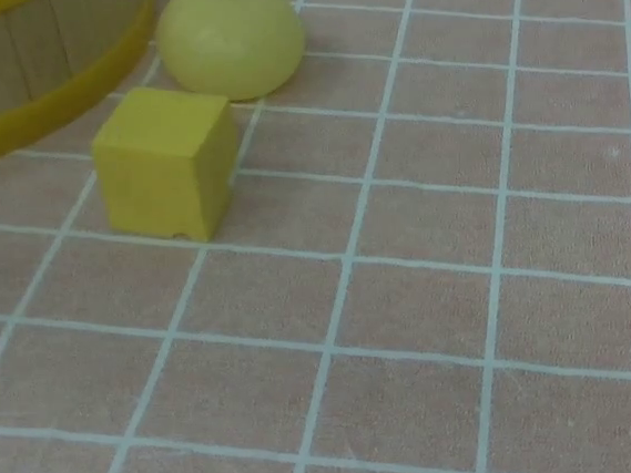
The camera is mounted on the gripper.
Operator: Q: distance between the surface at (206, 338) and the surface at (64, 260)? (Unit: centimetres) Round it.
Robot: Just about 6 cm.
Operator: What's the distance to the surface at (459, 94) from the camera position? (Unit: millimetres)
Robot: The depth is 395 mm.
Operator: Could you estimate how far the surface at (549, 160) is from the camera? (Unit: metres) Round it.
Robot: Estimated at 0.36 m.
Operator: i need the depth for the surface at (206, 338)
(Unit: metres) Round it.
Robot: Roughly 0.31 m.
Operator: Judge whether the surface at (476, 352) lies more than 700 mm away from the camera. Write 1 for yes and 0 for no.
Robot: 0
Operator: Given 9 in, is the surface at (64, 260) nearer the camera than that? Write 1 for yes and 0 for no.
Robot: 0
